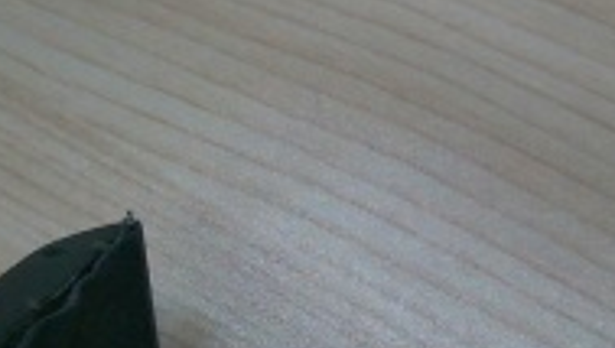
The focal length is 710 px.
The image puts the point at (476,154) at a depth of 10.9 centimeters.
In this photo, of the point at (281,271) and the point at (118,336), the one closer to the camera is the point at (118,336).
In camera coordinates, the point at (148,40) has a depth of 13.0 centimeters.
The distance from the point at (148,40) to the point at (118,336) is 6.4 centimeters.
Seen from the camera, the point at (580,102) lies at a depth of 11.0 centimeters.
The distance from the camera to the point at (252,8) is 13.0 centimeters.
